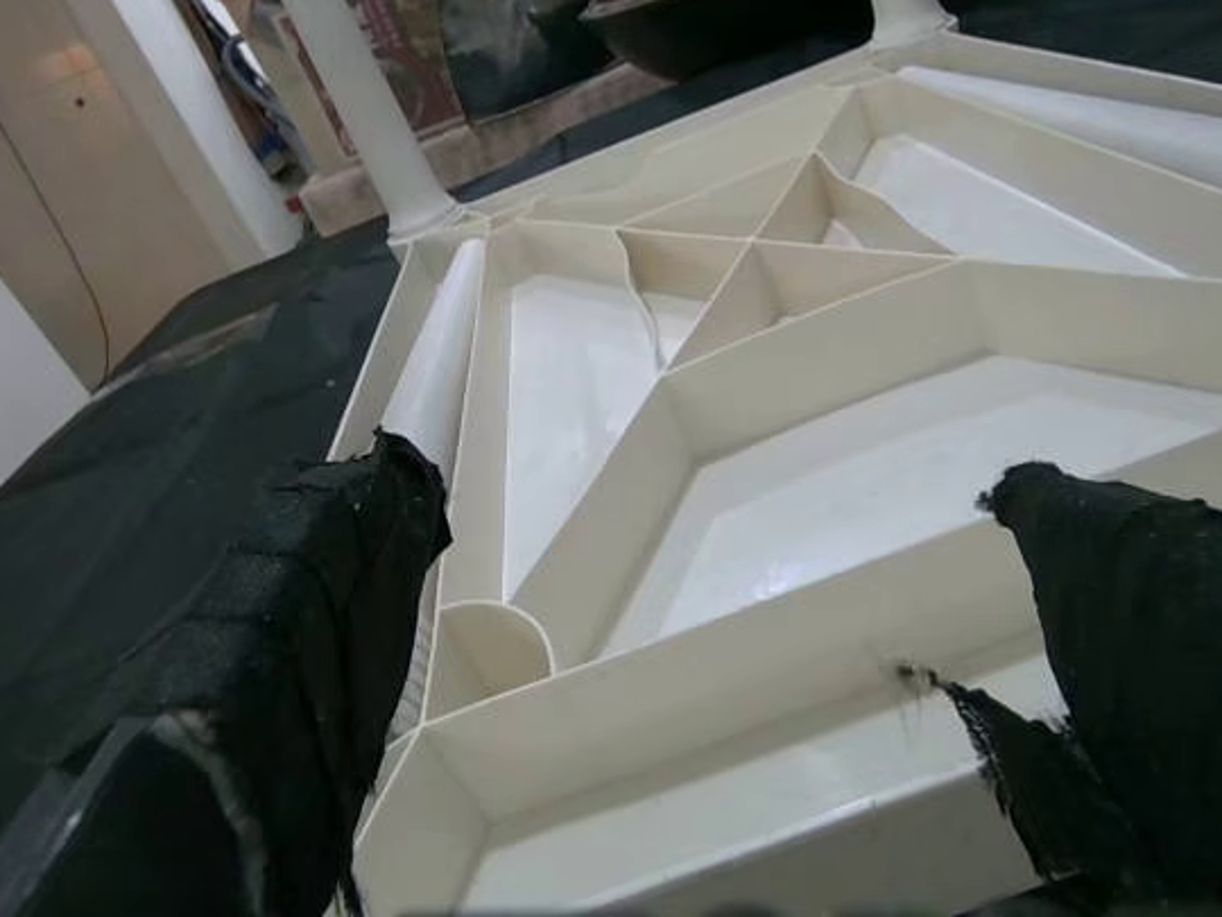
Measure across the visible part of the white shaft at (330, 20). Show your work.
Real span ≈ 3.2 cm
Edge pixels: (300, 35), (351, 11)
Span in the image = √((351 − 300)² + (35 − 11)²) = 56 px
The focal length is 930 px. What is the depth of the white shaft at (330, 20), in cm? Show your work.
Distance = focal length × real span / span in the image = 930 × 3.2 / 56 = 53.1 cm
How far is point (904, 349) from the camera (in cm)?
29.0
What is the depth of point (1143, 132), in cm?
33.9
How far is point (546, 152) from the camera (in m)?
0.776
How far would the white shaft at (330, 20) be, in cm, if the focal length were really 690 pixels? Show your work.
Distance = focal length × real span / span in the image = 690 × 3.2 / 56 = 39.4 cm
